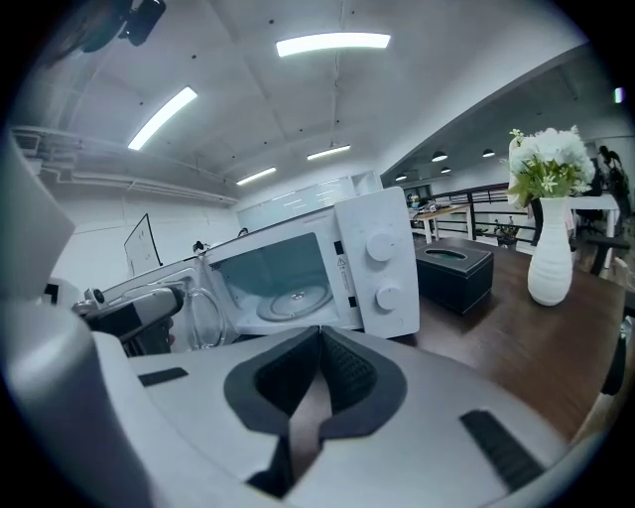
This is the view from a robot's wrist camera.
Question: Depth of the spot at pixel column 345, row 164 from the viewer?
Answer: 483.5 centimeters or so.

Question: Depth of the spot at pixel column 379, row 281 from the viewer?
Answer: 20.9 centimeters or so.

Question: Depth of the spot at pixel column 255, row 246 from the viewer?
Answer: 27.5 centimeters or so.

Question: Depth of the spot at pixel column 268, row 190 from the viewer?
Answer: 513.9 centimeters or so.

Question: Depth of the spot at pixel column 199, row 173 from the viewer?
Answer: 314.9 centimeters or so.

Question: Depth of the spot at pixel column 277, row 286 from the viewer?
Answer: 55.9 centimeters or so.

